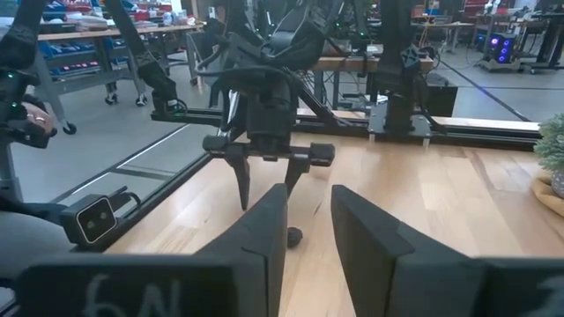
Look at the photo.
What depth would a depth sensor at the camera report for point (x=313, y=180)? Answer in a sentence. Measured from the camera, point (x=313, y=180) is 0.48 m away.
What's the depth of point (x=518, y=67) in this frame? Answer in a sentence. From the lens, point (x=518, y=67) is about 4.78 m away.
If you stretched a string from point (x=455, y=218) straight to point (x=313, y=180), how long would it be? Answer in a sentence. As the crow flies, point (x=455, y=218) to point (x=313, y=180) is 0.21 m.
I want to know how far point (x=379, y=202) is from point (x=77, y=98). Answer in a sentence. From point (x=379, y=202) to point (x=77, y=98) it is 5.33 m.
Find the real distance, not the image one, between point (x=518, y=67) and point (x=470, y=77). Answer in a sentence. Between point (x=518, y=67) and point (x=470, y=77), the distance is 1.00 m.
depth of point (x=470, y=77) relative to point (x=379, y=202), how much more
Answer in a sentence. Depth-wise, point (x=470, y=77) exceeds point (x=379, y=202) by 4.18 m.
